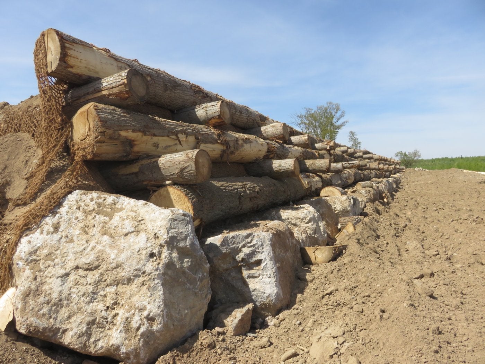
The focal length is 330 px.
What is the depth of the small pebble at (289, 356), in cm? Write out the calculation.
Edge pixels: (280, 360), (296, 351)
Physical span ≈ 14.8 cm
Span in pixels = √((296 - 280)² + (360 - 351)²) = 18 px
Distance from the camera = focal length · physical span / span in pixels = 330 · 14.8 / 18 = 271.3 cm
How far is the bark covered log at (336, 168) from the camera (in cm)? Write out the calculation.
Edge pixels: (329, 168), (343, 168)
Physical span ≈ 33.8 cm
Span in pixels = 343 - 329 = 14 px
Distance from the camera = focal length · physical span / span in pixels = 330 · 33.8 / 14 = 796.7 cm
